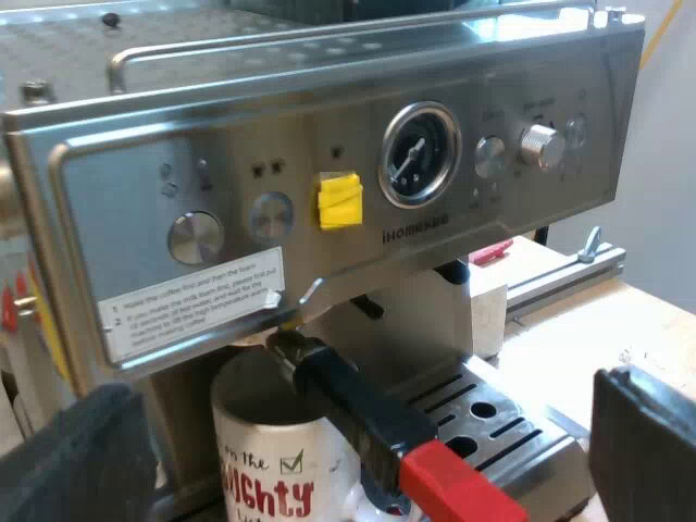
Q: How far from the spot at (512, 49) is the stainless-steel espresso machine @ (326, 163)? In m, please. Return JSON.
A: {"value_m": 0.106}
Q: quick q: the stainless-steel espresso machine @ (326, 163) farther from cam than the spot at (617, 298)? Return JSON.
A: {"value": false}
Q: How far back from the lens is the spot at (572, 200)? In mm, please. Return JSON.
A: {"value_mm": 370}
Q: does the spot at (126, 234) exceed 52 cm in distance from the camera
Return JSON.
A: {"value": false}
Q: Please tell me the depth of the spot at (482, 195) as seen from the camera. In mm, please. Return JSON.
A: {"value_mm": 319}
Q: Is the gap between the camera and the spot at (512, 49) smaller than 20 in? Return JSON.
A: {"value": true}
